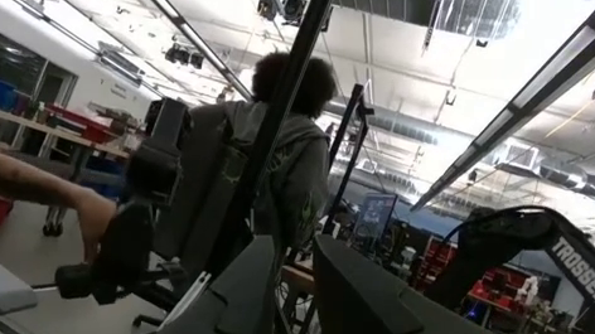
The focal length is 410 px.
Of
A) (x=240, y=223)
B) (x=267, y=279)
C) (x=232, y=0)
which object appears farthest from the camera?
(x=232, y=0)

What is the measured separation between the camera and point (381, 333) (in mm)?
68

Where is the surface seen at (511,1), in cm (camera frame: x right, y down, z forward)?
(116.7, -90.6, 237.8)

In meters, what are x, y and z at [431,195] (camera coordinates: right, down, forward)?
(1.601, 0.353, 5.064)

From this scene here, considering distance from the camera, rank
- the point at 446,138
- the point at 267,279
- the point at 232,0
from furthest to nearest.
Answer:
the point at 446,138
the point at 232,0
the point at 267,279

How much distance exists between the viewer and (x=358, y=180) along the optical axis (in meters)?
5.184

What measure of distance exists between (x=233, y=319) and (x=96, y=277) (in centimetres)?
45.3

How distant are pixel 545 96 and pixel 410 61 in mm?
1454

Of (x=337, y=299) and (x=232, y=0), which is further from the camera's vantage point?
(x=232, y=0)

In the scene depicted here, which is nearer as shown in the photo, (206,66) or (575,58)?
(575,58)

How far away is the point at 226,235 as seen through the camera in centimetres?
78.6

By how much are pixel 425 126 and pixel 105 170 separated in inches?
139.17

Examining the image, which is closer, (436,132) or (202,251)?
(202,251)

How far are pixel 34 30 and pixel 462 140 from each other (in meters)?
5.080

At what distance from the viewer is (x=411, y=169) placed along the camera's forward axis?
16.639 ft

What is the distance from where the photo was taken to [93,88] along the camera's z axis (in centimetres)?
493.0

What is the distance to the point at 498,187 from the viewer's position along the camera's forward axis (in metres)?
5.147

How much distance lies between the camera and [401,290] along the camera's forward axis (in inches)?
2.94

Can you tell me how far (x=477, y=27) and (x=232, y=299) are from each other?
9.597 feet

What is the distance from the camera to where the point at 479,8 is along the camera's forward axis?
2485 millimetres

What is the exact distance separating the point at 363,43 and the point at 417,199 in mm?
2123

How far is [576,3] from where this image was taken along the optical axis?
2.261 meters

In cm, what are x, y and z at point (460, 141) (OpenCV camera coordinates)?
(185.4, -28.4, 486.4)
